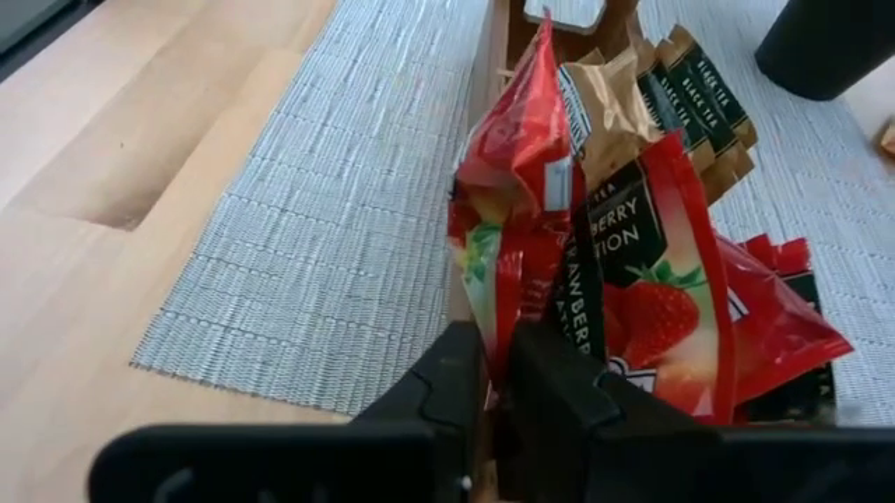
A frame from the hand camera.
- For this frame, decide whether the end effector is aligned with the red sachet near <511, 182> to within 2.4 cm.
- No.
